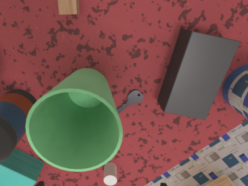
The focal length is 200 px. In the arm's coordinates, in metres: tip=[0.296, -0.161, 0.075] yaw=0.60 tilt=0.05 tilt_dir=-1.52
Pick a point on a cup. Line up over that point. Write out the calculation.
Cup: pixel (76, 123)
Where the gripper would land: (106, 95)
Offset right in the picture ≈ -0.037 m
Offset up in the picture ≈ -0.023 m
Picture right, in the arm's axes = (cos(yaw), sin(yaw)) = (cos(0.60), sin(0.60)) = (0.825, 0.565)
Picture up, in the arm's axes = (-sin(yaw), cos(yaw)) = (-0.565, 0.825)
Move = offset right · picture right + offset up · picture up = -0.037 · (0.825, 0.565) + (-0.023) · (-0.565, 0.825) = (-0.018, -0.040) m
Goal = tip + move = (0.296, -0.161) + (-0.018, -0.040) = (0.278, -0.201) m
Length of the move = √((-0.018)² + (-0.040)²) = 0.044 m
Lined up before moving (within 0.02 m)? 0.044 ≥ 0.02, so no
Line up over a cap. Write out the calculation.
Cap: pixel (110, 174)
Where the gripper would land: (106, 95)
Offset right in the picture ≈ 0.008 m
Offset up in the picture ≈ -0.121 m
Picture right, in the arm's axes = (cos(yaw), sin(yaw)) = (cos(0.60), sin(0.60)) = (0.825, 0.565)
Picture up, in the arm's axes = (-sin(yaw), cos(yaw)) = (-0.565, 0.825)
Move = offset right · picture right + offset up · picture up = 0.008 · (0.825, 0.565) + (-0.121) · (-0.565, 0.825) = (0.075, -0.095) m
Goal = tip + move = (0.296, -0.161) + (0.075, -0.095) = (0.371, -0.256) m
Length of the move = √(0.075² + (-0.095)²) = 0.121 m
Lined up before moving (within 0.02 m)? 0.121 ≥ 0.02, so no
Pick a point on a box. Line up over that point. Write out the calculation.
Box: pixel (195, 73)
Where the gripper would land: (106, 95)
Offset right in the picture ≈ 0.101 m
Offset up in the picture ≈ 0.041 m
Picture right, in the arm's axes = (cos(yaw), sin(yaw)) = (cos(0.60), sin(0.60)) = (0.825, 0.565)
Picture up, in the arm's axes = (-sin(yaw), cos(yaw)) = (-0.565, 0.825)
Move = offset right · picture right + offset up · picture up = 0.101 · (0.825, 0.565) + 0.041 · (-0.565, 0.825) = (0.060, 0.091) m
Goal = tip + move = (0.296, -0.161) + (0.060, 0.091) = (0.356, -0.070) m
Length of the move = √(0.060² + 0.091²) = 0.109 m
Lined up before moving (within 0.02 m)? 0.109 ≥ 0.02, so no
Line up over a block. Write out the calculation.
Block: pixel (68, 4)
Where the gripper would land: (106, 95)
Offset right in the picture ≈ -0.043 m
Offset up in the picture ≈ 0.113 m
Picture right, in the arm's axes = (cos(yaw), sin(yaw)) = (cos(0.60), sin(0.60)) = (0.825, 0.565)
Picture up, in the arm's axes = (-sin(yaw), cos(yaw)) = (-0.565, 0.825)
Move = offset right · picture right + offset up · picture up = -0.043 · (0.825, 0.565) + 0.113 · (-0.565, 0.825) = (-0.099, 0.069) m
Goal = tip + move = (0.296, -0.161) + (-0.099, 0.069) = (0.197, -0.092) m
Length of the move = √((-0.099)² + 0.069²) = 0.121 m
Lined up before moving (within 0.02 m)? 0.121 ≥ 0.02, so no
